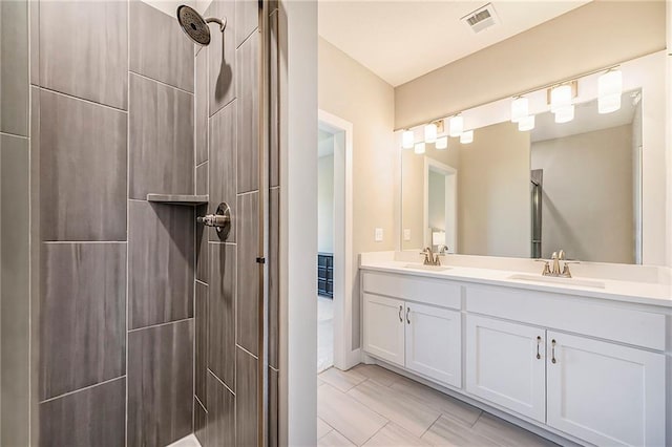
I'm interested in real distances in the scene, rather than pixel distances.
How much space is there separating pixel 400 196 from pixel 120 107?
2231mm

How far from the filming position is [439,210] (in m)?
2.53

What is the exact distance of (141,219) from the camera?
4.23ft

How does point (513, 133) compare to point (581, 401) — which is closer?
point (581, 401)

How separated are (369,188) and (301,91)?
1682 mm

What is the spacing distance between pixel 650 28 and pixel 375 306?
249 centimetres

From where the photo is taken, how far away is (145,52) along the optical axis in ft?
4.26

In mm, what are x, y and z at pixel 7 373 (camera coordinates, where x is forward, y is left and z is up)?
(697, 831, -379)

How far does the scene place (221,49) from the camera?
1.24 meters

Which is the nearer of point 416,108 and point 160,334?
point 160,334

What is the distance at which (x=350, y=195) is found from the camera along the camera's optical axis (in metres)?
2.36

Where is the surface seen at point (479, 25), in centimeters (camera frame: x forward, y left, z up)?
(199, -104, 143)

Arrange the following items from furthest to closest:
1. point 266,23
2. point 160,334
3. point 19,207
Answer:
point 160,334 > point 266,23 > point 19,207

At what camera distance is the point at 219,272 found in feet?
4.07

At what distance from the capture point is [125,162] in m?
1.24

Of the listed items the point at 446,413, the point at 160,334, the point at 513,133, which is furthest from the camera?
the point at 513,133

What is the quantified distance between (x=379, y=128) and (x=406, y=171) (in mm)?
501

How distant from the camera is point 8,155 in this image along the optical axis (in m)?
0.72

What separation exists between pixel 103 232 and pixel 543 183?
2658mm

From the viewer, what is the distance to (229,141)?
1.17m

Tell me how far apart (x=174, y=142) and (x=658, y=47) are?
2733 mm

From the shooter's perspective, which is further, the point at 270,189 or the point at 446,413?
the point at 446,413

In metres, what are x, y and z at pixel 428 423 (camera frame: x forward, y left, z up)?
(1.69, -0.57, -1.23)
